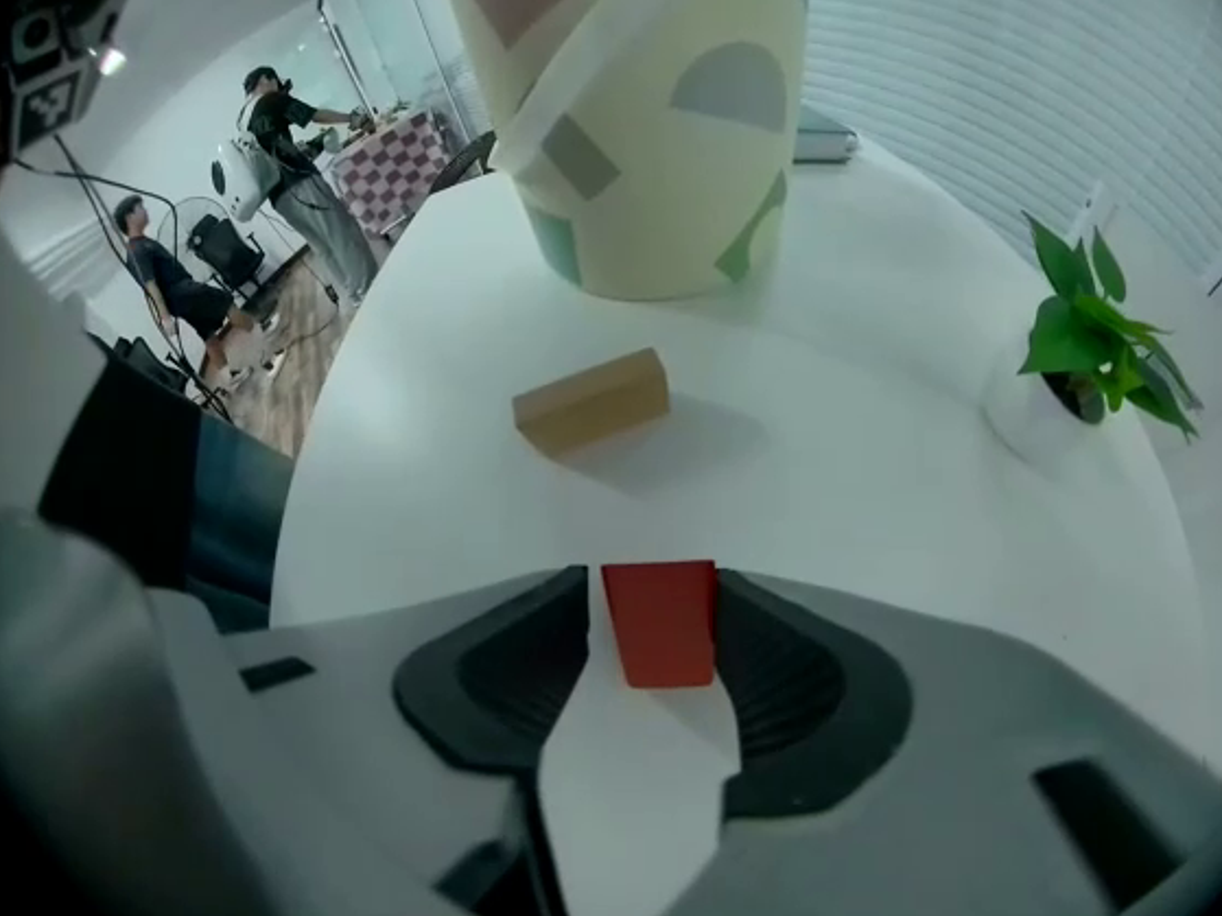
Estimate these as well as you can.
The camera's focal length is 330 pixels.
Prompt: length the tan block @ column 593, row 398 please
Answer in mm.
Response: 60 mm.

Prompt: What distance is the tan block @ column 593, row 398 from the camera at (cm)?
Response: 12.1 cm.

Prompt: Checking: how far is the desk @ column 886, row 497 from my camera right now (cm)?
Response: 11.6 cm.

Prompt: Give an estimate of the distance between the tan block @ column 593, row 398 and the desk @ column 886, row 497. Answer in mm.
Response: 125 mm.

